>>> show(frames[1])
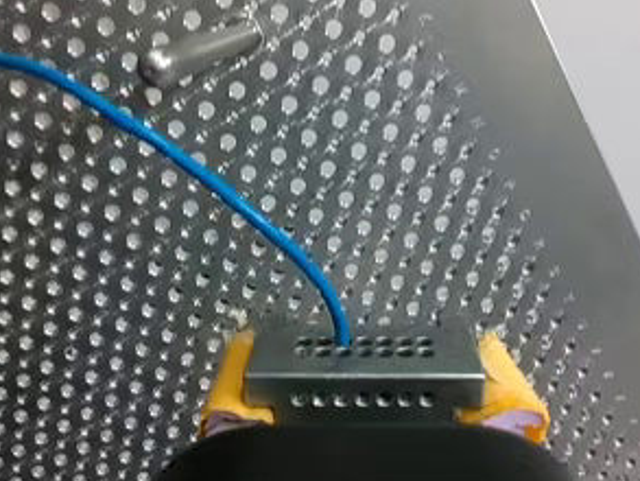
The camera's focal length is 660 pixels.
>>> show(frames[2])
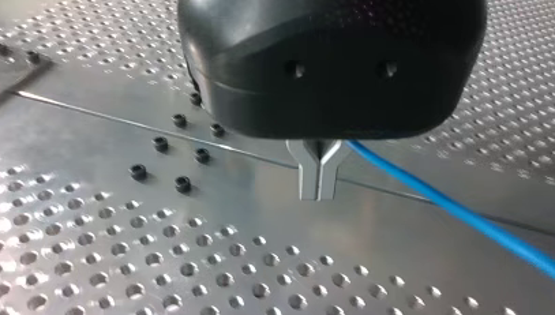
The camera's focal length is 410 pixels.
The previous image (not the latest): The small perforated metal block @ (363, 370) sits 10.8cm from the camera.
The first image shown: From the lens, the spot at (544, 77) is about 34.1cm away.
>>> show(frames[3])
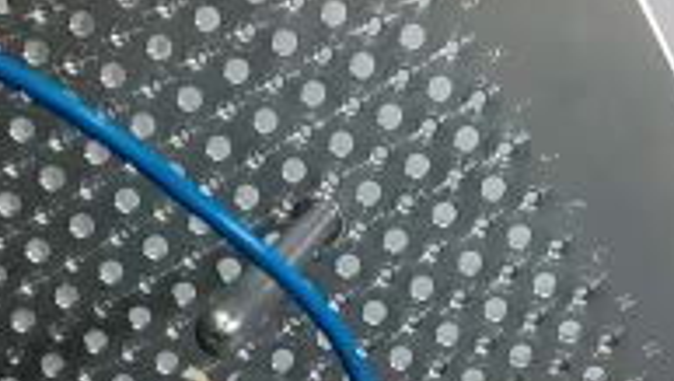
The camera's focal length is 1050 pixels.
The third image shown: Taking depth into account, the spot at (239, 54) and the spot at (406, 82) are 6.0cm apart.
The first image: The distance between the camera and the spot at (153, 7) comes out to 34.4cm.
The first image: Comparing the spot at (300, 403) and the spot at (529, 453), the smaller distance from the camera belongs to the spot at (529, 453).
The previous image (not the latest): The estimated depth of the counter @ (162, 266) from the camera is 22.2cm.
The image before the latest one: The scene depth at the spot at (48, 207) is 24.4cm.
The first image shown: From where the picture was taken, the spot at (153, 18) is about 34.6cm away.
